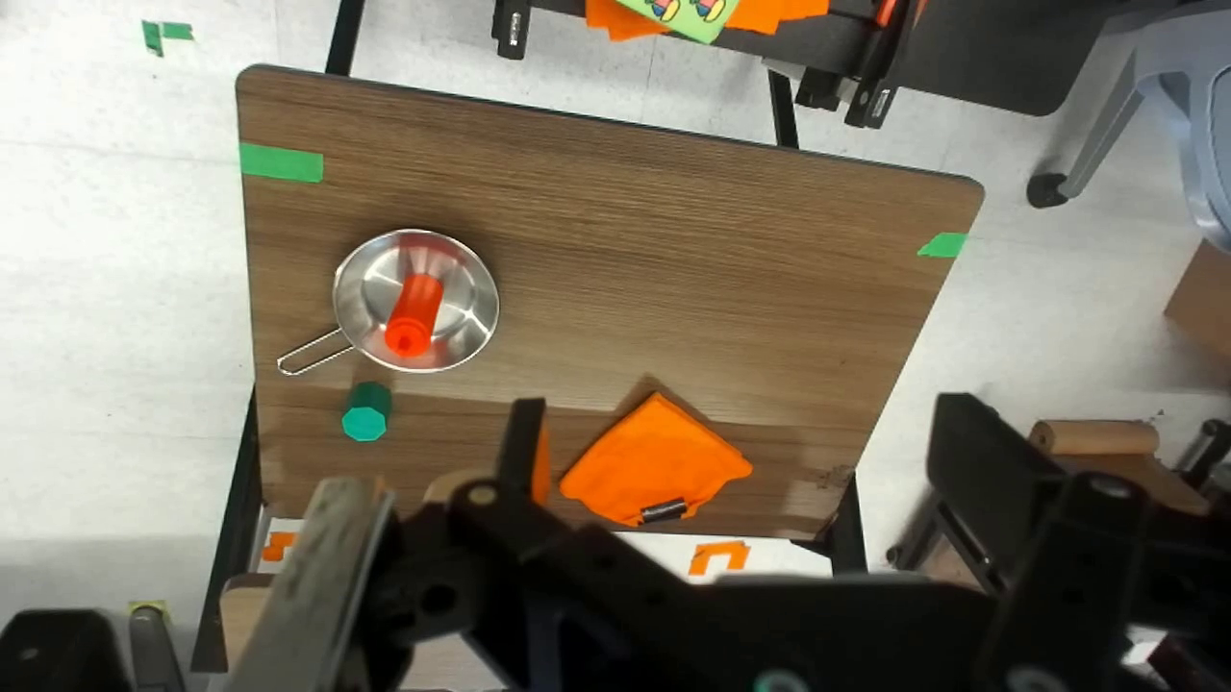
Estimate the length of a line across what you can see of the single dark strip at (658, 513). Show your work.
Actual size ~ 5.4 cm
Edge pixels: (640, 519), (686, 506)
Apparent size = sqrt((686 - 640)**2 + (519 - 506)**2) = 48 px
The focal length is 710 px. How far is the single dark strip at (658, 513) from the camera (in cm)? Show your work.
Depth = focal length * actual size / apparent size = 710 * 5.4 / 48 = 79.9 cm
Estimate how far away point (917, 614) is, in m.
0.092
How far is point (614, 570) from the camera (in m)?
0.092
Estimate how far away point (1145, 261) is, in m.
1.591
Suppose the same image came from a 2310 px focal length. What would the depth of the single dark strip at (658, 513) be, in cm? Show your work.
Depth = focal length * actual size / apparent size = 2310 * 5.4 / 48 = 259.9 cm
